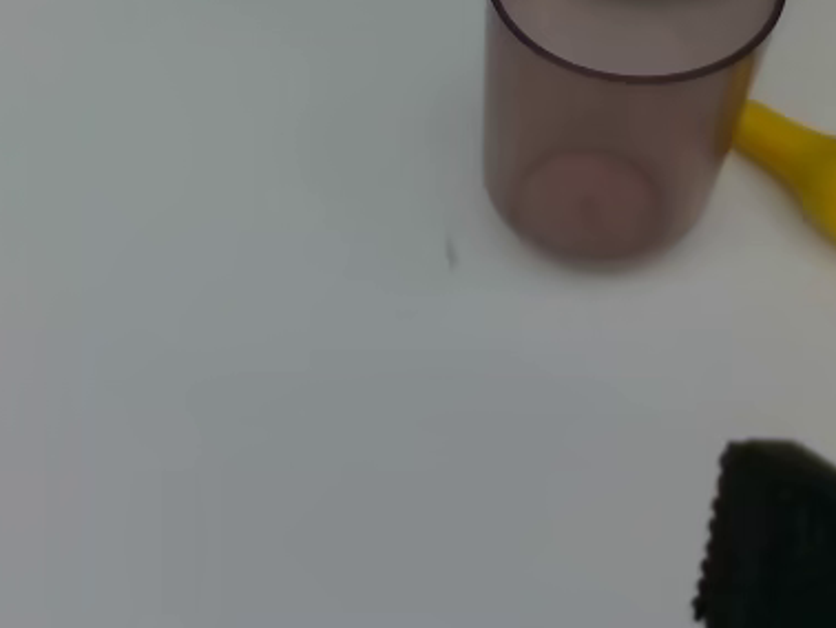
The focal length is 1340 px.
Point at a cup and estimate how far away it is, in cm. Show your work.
Position in the image: (633, 98)
Opposite edges: (488, 17), (740, 114)
Size in the image = sqrt((740 - 488)^2 + (114 - 17)^2) = 270 px
Actual size ≈ 6.5 cm
Distance = focal length * actual size / size in the image = 1340 * 6.5 / 270 = 32.3 cm
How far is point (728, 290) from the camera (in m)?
0.365
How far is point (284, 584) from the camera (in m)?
0.327
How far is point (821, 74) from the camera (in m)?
0.407
